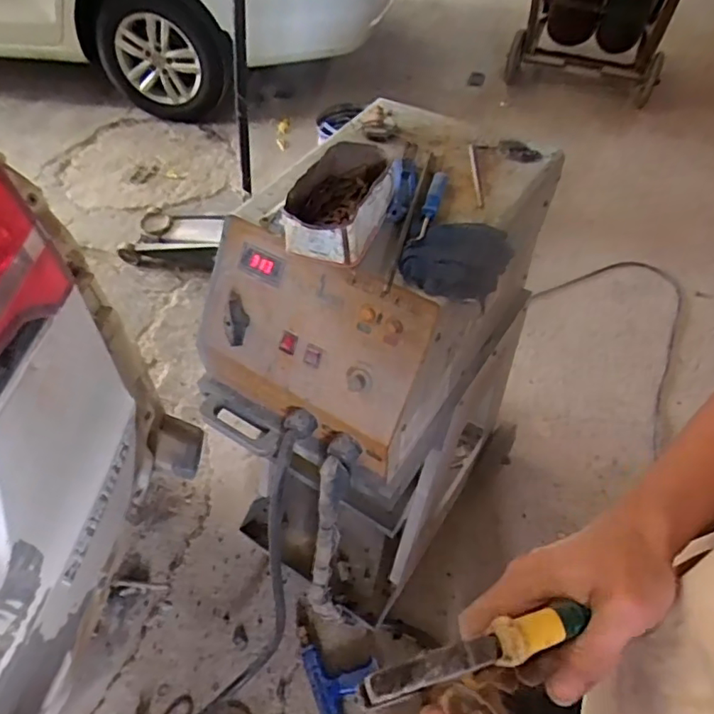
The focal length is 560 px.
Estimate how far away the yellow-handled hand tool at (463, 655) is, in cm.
27.2
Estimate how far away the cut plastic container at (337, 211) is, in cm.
74.3
